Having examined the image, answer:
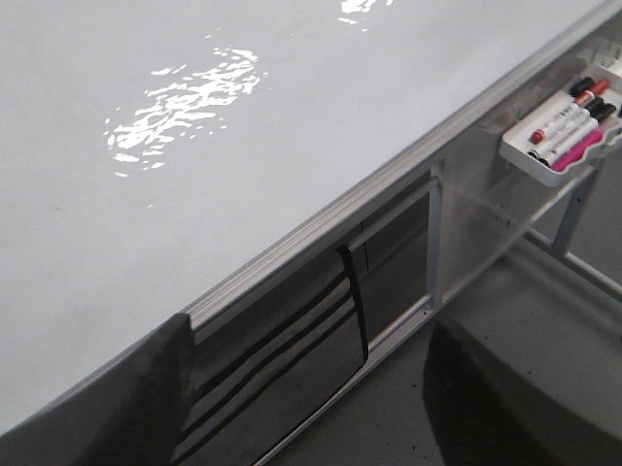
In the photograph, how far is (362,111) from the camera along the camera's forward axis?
38.4 centimetres

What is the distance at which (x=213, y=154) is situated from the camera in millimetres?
337

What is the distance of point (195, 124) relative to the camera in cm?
33.0

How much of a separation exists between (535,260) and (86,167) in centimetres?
122.4

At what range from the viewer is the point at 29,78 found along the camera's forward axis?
28.8cm

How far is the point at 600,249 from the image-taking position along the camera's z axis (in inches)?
49.68

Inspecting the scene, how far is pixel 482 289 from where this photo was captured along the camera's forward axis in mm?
1241

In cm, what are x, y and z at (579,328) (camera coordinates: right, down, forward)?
(63.4, 27.2, 114.5)

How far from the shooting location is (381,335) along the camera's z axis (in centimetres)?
70.9

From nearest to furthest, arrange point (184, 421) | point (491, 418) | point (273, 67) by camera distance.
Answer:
point (491, 418)
point (184, 421)
point (273, 67)

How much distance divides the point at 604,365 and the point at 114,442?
4.137ft

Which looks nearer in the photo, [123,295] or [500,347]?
[123,295]

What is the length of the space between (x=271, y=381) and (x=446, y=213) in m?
0.29

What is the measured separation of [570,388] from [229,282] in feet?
3.30

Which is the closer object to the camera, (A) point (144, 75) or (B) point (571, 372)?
(A) point (144, 75)

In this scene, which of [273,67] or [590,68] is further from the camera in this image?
[590,68]

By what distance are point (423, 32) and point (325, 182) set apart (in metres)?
0.15

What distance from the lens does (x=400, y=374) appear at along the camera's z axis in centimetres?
113.4

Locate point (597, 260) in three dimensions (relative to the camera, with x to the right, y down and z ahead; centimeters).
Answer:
(73.4, 12.1, 124.4)

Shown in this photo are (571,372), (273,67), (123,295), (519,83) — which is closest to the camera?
(123,295)

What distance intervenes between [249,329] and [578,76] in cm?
54.2

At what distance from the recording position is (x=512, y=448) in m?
0.07

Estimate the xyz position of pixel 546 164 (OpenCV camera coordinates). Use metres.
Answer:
(0.274, -0.057, 0.563)
